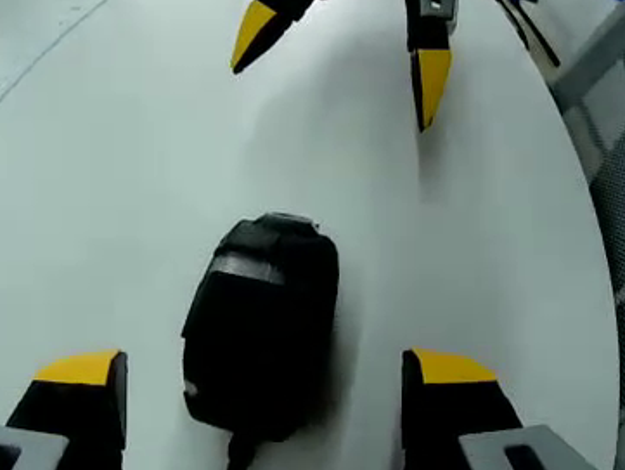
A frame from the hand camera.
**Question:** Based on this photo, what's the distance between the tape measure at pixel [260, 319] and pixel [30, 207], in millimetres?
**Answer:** 212 millimetres

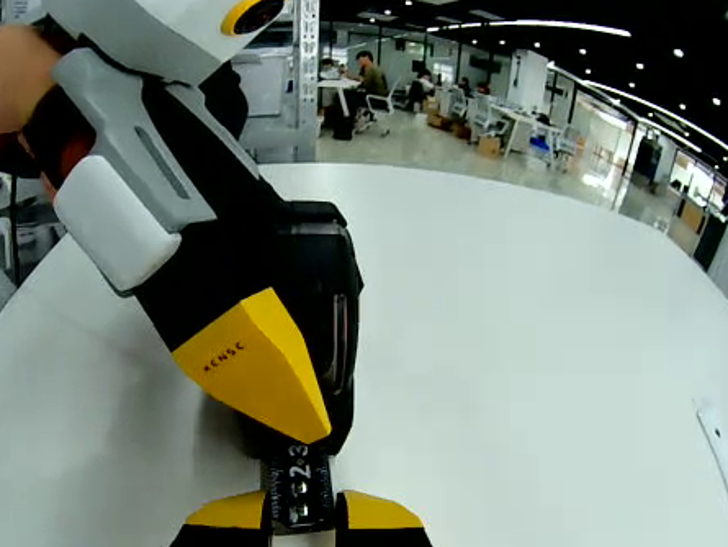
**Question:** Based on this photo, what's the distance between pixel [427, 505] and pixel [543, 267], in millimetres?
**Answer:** 264 millimetres

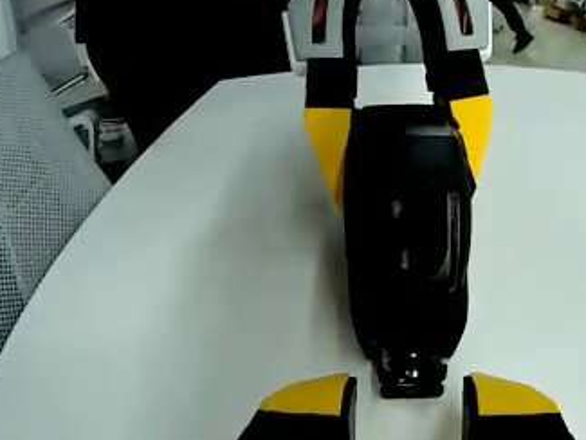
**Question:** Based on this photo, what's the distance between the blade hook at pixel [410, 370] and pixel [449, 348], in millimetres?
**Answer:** 17 millimetres

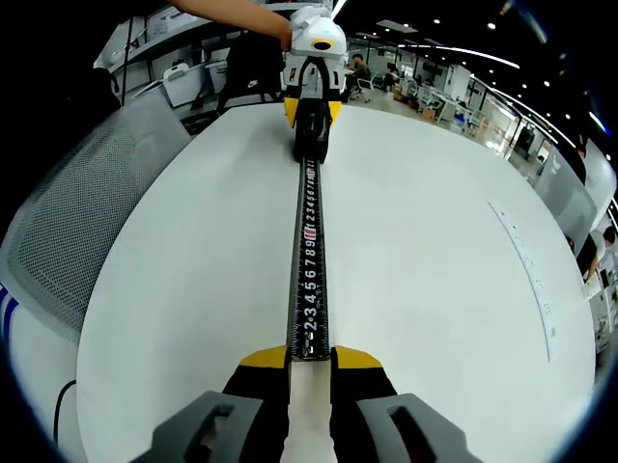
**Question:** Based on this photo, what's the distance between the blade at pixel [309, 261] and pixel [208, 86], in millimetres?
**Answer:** 1495 millimetres

